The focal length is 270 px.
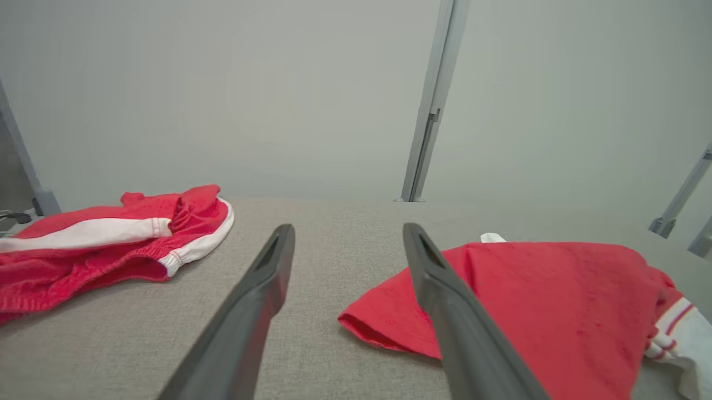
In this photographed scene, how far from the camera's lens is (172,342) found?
8.34 inches

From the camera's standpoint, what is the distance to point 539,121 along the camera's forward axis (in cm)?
76.4

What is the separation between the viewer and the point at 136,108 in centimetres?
61.7

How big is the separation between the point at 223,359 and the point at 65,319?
0.273 metres

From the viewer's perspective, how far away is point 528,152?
0.807 meters

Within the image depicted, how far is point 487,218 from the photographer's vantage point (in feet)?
1.587

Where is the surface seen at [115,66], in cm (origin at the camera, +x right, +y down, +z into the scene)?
(-53.0, -32.4, 57.2)

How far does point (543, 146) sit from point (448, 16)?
0.473 meters

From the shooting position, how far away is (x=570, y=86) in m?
0.723

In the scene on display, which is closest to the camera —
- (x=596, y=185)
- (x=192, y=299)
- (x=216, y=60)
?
(x=192, y=299)

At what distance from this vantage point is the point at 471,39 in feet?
2.130

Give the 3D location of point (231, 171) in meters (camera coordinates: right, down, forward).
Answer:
(-0.329, -0.110, 0.719)

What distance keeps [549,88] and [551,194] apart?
1.148 feet

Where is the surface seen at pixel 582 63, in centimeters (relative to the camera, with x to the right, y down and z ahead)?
(60.9, -40.3, 69.6)

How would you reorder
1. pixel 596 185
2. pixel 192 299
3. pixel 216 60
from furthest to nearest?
pixel 596 185
pixel 216 60
pixel 192 299

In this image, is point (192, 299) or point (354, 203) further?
point (354, 203)

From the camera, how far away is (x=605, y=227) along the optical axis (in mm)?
544

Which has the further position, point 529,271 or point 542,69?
point 542,69

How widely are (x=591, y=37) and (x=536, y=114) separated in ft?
0.728

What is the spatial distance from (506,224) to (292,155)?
20.72 inches

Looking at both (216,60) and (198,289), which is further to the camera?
(216,60)

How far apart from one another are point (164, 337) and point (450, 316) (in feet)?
0.795

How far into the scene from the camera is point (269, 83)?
0.632 metres
